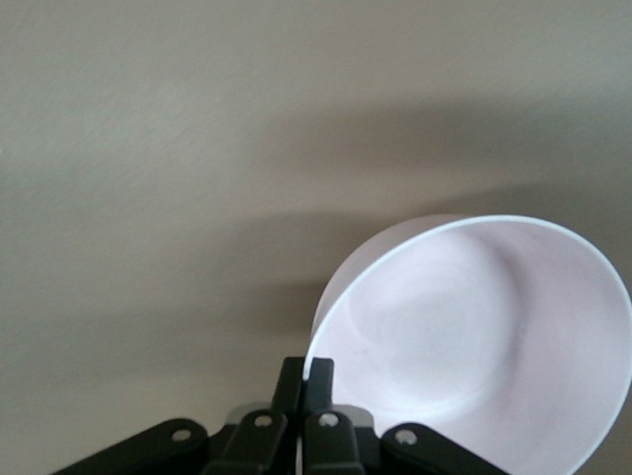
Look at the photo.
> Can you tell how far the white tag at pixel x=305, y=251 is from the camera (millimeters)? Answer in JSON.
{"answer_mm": null}
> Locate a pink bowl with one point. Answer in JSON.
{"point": [490, 342]}
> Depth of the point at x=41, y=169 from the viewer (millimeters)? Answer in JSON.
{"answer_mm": 224}
